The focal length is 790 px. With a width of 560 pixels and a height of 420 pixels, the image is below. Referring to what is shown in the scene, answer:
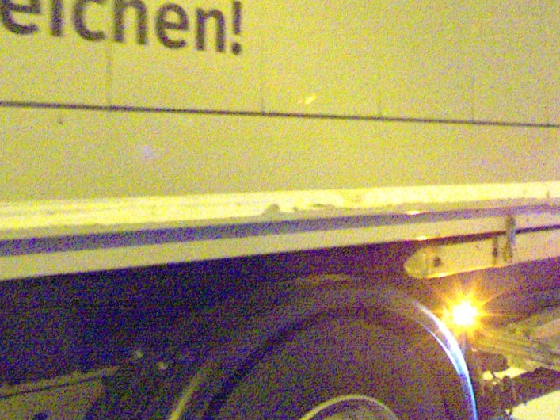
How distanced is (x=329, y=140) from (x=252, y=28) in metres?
0.33

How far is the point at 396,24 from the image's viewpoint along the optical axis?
2.20 metres

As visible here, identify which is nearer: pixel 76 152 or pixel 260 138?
pixel 76 152

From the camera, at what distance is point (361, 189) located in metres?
2.29

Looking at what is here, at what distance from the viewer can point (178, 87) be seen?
5.72 feet

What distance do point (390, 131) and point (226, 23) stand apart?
2.19 ft

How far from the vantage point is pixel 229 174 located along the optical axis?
1.80m

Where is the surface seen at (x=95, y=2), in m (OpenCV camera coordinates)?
(-0.39, -0.43, 1.69)

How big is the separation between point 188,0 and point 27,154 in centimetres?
49

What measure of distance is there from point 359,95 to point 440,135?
412 millimetres

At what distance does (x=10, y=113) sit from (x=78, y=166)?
0.19 meters

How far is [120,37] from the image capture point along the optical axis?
170cm

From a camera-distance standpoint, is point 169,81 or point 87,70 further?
point 169,81

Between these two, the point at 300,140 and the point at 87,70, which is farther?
the point at 300,140

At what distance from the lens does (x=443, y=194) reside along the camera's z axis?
2418 millimetres

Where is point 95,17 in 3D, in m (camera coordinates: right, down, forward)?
(-0.42, -0.43, 1.83)

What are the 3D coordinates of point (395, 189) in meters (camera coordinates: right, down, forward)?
(0.36, -0.06, 2.43)

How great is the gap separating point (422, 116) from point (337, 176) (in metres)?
0.41

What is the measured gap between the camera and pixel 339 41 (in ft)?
7.02

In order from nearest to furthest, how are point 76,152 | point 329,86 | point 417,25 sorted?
point 76,152 → point 329,86 → point 417,25

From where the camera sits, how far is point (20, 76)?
1521 millimetres

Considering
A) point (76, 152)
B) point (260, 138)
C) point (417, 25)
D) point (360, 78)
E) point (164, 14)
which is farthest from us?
point (417, 25)

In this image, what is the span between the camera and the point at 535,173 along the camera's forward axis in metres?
2.50
